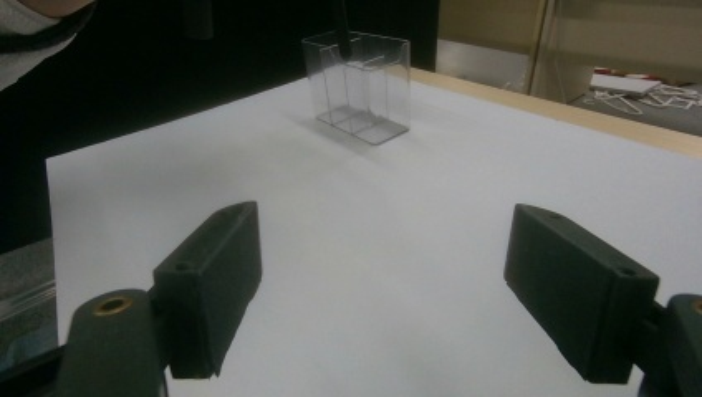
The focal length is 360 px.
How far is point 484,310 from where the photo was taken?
227 millimetres

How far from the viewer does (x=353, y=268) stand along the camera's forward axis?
0.27m

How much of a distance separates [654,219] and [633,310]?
0.910 feet

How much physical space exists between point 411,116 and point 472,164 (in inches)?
5.20

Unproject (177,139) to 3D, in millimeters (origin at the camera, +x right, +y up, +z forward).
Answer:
(-227, 77, 474)

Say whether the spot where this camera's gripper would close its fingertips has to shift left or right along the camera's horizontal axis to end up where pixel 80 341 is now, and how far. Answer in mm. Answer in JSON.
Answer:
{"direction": "left", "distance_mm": 49}

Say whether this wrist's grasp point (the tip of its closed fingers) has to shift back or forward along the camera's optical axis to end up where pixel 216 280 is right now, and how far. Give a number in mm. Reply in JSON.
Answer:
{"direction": "back", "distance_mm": 42}

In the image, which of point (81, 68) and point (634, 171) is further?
point (81, 68)

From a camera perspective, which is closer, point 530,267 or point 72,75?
point 530,267

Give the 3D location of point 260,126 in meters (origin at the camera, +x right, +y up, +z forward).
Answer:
(-0.120, 0.097, 0.484)

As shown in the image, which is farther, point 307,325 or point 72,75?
point 72,75

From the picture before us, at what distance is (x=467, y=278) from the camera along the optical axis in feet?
0.81

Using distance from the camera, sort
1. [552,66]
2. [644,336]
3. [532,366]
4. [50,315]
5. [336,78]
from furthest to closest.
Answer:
[552,66] > [50,315] > [336,78] > [532,366] > [644,336]

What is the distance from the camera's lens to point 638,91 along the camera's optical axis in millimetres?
2023

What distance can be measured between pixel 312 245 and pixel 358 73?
0.638 ft

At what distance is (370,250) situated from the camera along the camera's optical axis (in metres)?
0.28

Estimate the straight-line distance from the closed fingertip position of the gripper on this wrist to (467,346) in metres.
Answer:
0.14

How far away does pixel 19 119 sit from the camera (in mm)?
852

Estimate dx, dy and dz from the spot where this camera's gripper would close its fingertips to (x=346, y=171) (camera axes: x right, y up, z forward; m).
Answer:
(-0.012, 0.035, 0.262)

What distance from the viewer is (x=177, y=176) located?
399mm

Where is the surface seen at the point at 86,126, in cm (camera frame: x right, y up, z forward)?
(-67.3, 18.4, 91.2)

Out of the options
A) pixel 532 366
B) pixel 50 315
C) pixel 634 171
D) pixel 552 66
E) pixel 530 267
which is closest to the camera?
pixel 530 267

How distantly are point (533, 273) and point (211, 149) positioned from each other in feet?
1.38

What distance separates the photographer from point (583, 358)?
74 millimetres

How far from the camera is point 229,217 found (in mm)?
85

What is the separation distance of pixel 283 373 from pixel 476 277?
0.14 metres

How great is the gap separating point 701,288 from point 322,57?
15.02 inches
